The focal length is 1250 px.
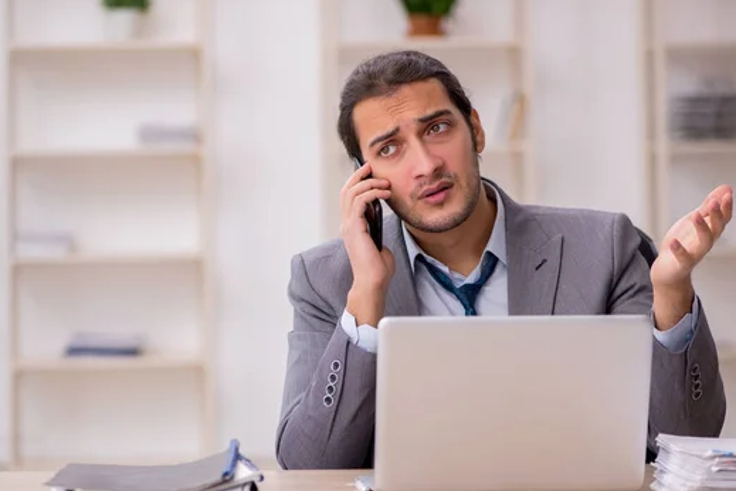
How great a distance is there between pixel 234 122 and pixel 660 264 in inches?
143

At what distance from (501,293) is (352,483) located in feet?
2.24

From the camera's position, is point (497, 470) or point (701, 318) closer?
point (497, 470)

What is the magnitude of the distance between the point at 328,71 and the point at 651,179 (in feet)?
4.77

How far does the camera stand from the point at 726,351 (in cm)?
517

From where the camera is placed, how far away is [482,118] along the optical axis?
541 cm

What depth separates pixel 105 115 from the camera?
209 inches

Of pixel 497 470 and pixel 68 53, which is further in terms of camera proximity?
pixel 68 53

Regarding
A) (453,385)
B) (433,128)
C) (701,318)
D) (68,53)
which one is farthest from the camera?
(68,53)

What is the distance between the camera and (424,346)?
1.60 metres

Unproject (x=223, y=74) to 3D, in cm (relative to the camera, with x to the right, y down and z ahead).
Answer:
(-62, -73, 534)

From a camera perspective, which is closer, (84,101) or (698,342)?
(698,342)

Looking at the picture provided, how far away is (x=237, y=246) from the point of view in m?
5.35

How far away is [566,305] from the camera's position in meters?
2.24

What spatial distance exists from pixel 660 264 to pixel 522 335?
1.31ft

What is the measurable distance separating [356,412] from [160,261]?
11.0ft

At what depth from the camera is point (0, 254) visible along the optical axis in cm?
531

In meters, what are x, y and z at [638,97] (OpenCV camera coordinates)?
(1.18, -0.64, 5.43)

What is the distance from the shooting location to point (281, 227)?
5353 mm

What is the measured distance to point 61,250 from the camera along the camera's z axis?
5072 mm

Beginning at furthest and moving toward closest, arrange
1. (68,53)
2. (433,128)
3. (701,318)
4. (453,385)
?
(68,53)
(433,128)
(701,318)
(453,385)

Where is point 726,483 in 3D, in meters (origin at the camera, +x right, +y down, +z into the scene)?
(0.46, 0.30, 1.59)

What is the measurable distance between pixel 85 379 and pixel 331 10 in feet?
6.11
